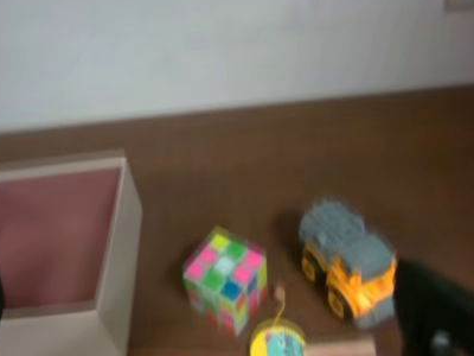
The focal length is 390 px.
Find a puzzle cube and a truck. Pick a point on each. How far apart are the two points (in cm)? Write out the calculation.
Puzzle cube: pixel (226, 267), depth ≈ 34.8 cm
Truck: pixel (347, 255), depth ≈ 32.8 cm
Difference across the image ≈ 10.3 cm
Depth difference = 34.8 - 32.8 = 2.0 cm
Distance = sqrt(difference across the image^2 + depth difference^2) = sqrt(10.3^2 + 2.0^2) = 10.5 cm
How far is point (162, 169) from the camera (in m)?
0.560
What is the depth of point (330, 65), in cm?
60.9
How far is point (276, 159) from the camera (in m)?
0.541
